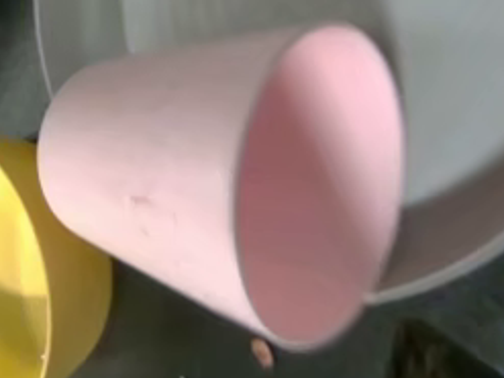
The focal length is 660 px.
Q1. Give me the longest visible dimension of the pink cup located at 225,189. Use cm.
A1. 10.0

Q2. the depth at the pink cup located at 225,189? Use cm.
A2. 13.5

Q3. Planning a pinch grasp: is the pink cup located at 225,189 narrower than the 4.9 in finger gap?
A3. Yep.

